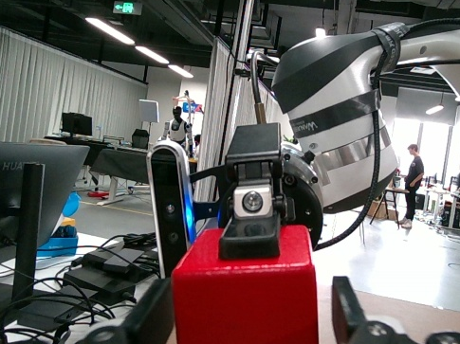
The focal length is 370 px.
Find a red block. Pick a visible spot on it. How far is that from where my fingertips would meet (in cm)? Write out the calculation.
Where the fingertips would meet: pixel (253, 291), depth ≈ 16.4 cm
Red block: pixel (245, 312), depth ≈ 13.7 cm
Ahead = object depth − fingertip depth = 13.7 − 16.4 = -2.7 cm
Right of the fingertips ≈ -0.1 cm
Down from the fingertips ≈ -0.2 cm
Straight-line distance = √(ahead² + right² + down²) = √((-2.7)² + (-0.1)² + (-0.2)²) = 2.7 cm
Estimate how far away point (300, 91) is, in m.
0.395
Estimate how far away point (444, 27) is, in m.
0.424
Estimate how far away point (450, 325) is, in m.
1.126
